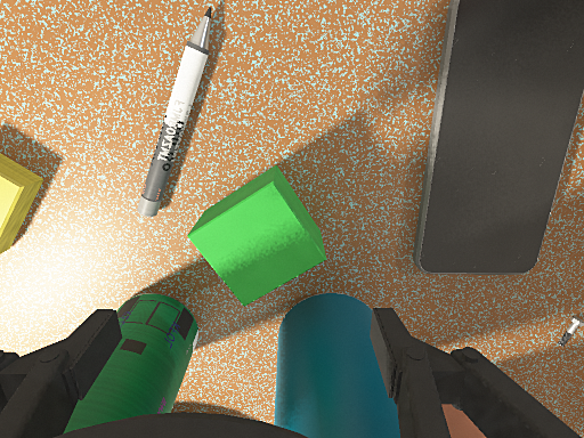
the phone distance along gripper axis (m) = 0.09
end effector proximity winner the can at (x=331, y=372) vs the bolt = can
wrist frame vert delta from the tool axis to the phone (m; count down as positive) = -0.05
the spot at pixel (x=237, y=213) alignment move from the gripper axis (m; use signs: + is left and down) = (0.01, -0.02)
